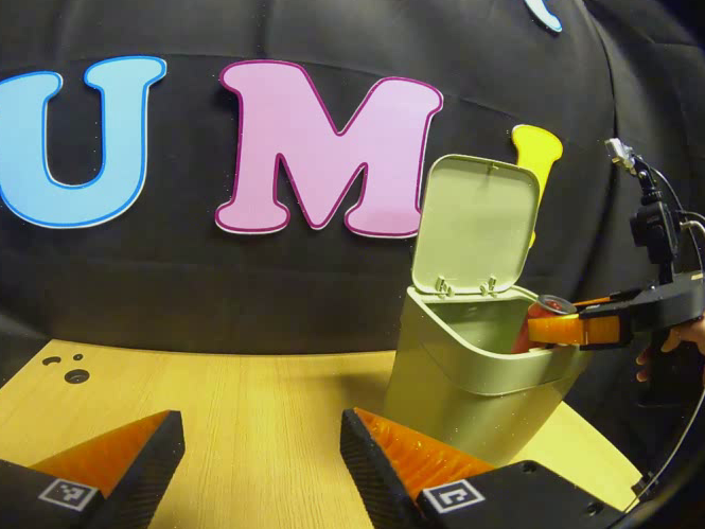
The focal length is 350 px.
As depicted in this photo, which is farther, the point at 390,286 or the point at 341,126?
the point at 390,286

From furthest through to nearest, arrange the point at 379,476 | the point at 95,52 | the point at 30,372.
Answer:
the point at 30,372 > the point at 95,52 > the point at 379,476

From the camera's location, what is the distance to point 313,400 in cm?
55.8

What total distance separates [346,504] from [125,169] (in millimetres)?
623

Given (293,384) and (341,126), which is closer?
(341,126)

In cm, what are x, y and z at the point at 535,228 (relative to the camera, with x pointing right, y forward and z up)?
(41.9, 68.1, 8.8)

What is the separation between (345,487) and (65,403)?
49.1cm

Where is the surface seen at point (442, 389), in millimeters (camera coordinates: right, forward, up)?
(98, 317, -140)

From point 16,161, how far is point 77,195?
14.1 centimetres

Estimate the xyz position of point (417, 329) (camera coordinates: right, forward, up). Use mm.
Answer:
(78, 388, -84)

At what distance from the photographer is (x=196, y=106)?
40.4 cm

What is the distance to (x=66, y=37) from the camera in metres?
0.27

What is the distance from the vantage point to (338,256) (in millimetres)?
569

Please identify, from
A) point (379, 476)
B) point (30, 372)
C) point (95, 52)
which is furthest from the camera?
point (30, 372)

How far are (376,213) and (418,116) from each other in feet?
0.67

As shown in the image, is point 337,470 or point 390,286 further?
point 390,286

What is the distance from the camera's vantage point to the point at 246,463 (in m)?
0.38

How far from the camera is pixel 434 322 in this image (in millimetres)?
344

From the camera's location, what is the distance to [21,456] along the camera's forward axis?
0.756 feet

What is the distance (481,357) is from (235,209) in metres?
0.40

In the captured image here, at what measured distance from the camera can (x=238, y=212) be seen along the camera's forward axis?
48.5 cm

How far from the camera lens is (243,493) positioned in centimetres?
32.5

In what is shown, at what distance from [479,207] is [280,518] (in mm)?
515
